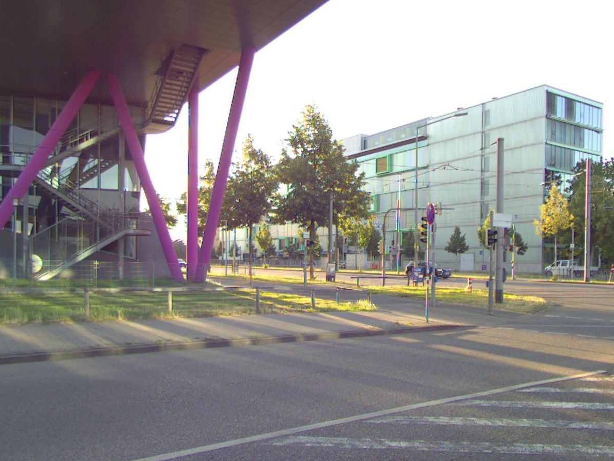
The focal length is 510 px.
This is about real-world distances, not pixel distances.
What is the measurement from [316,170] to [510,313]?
22.9 m

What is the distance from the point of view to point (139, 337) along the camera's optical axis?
31.2ft

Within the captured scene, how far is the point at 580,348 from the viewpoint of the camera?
9735mm

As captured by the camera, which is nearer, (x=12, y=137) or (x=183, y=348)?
(x=183, y=348)

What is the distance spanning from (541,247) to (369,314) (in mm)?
69595

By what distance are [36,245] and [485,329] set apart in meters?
29.9

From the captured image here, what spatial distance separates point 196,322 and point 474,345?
616cm

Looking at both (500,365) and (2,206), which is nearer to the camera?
(500,365)

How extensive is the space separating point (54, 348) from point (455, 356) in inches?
268

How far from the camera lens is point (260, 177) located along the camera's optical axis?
48.9 metres

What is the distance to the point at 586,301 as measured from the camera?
20.8 meters

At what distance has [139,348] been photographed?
905cm

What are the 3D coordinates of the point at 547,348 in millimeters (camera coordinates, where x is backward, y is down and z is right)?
(-9657, 2136, 4506)

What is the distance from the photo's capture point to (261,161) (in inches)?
1936

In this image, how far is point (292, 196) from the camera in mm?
39499

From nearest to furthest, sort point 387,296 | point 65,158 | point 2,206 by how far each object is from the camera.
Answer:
point 387,296 → point 2,206 → point 65,158

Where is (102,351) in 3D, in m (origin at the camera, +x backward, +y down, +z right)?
(-8.70, 2.04, -3.61)

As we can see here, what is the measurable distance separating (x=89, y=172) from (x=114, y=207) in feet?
38.8

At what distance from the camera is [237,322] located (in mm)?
11984

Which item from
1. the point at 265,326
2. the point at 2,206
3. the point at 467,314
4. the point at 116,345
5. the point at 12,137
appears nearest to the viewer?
the point at 116,345

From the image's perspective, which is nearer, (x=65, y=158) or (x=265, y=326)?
(x=265, y=326)

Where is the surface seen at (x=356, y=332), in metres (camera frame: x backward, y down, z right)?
(-11.65, 2.26, 1.14)

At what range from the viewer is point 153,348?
912 cm
